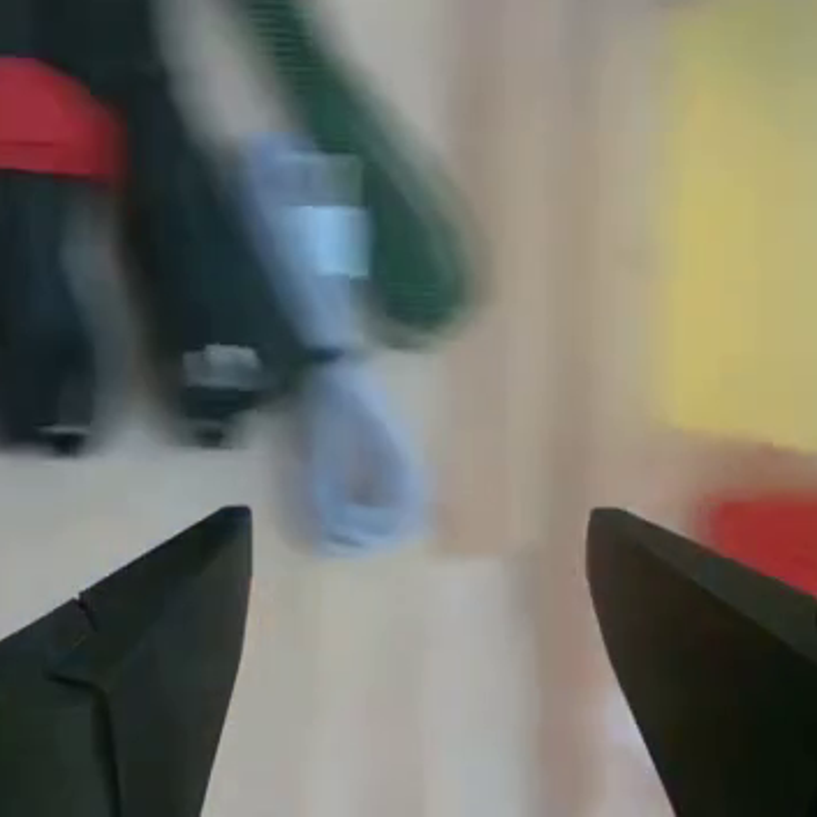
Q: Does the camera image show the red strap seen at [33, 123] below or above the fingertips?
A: above
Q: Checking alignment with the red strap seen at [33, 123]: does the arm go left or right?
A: left
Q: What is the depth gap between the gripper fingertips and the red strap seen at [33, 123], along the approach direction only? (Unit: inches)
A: 2.1 inches
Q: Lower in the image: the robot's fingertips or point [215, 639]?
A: point [215, 639]
